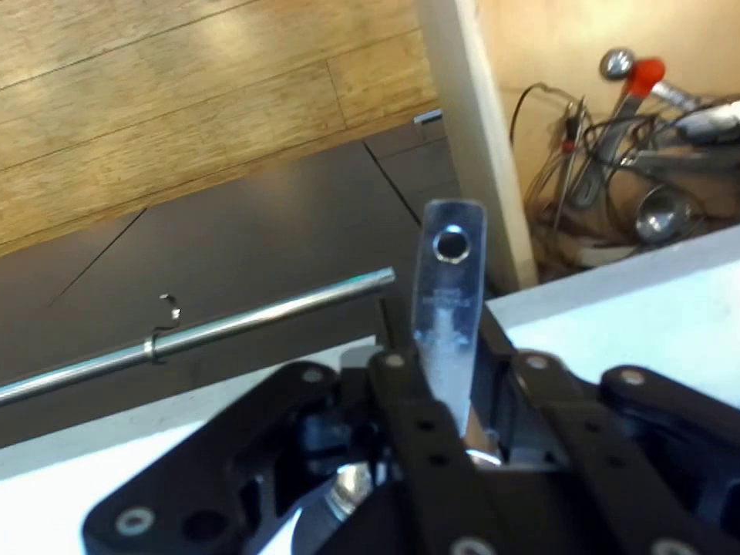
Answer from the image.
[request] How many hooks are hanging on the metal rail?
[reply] There is one hook on the rail.
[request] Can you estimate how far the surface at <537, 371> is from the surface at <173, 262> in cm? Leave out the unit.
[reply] 55.7
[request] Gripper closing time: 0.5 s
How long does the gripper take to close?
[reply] The gripper takes 0.5 s to close.
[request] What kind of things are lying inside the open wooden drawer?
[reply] Metal kitchen utensils and dark cords
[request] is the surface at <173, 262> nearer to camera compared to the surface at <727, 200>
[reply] no
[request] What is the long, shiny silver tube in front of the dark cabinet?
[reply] A metal rail
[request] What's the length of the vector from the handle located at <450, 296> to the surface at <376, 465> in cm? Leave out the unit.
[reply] 5.7
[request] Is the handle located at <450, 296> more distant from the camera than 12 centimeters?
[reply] yes
